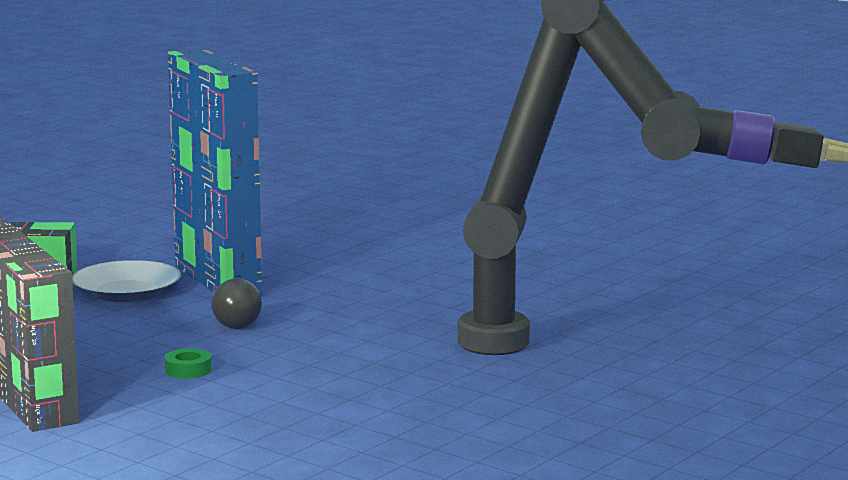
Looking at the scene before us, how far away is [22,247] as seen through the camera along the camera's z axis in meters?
2.31

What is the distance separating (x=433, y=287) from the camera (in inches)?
109.25

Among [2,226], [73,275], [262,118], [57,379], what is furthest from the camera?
[262,118]

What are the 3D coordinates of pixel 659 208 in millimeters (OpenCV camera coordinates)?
(382, -51, 3179)

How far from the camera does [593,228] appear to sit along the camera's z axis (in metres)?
3.07

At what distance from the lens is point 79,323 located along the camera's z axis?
2621mm

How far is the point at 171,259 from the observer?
9.521ft

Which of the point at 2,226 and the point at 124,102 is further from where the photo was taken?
the point at 124,102

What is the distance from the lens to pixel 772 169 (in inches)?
134.85

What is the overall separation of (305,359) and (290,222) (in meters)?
0.64

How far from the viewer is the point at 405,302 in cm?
271.0

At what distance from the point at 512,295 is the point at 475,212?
127 mm

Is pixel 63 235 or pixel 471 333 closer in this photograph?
pixel 471 333

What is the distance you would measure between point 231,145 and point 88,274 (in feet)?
0.99

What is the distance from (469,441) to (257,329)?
47.4cm

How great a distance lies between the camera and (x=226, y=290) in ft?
8.43

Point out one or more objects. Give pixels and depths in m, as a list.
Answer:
- ball (236,303): 2.564 m
- plate (126,279): 2.792 m

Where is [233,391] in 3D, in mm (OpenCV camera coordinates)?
(-231, 184, 2378)
